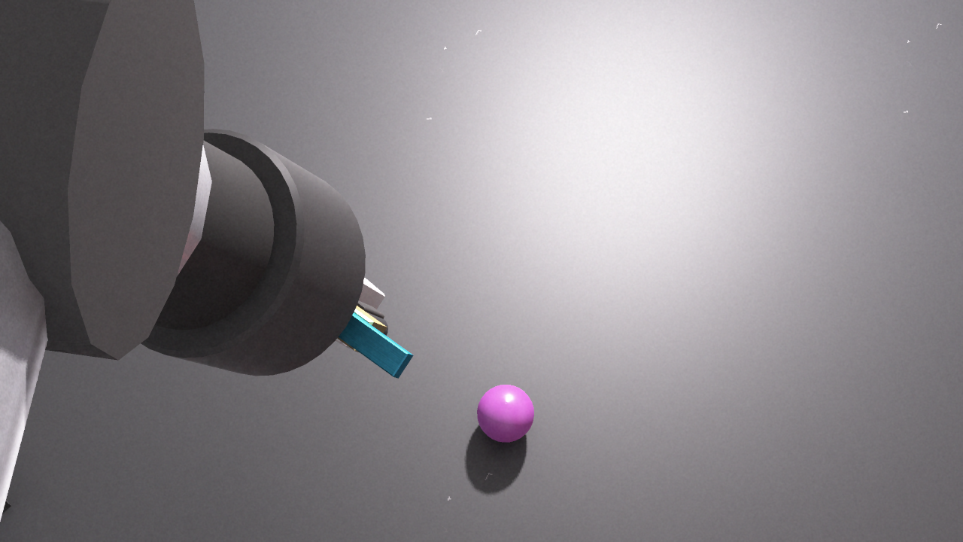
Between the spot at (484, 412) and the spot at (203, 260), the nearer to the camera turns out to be the spot at (203, 260).
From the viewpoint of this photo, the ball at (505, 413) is 26 inches away.
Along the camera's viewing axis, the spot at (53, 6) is 12 inches out.
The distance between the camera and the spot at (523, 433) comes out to 26 inches.
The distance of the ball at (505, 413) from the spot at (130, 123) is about 14 inches.
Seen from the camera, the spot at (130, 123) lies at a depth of 13 inches.
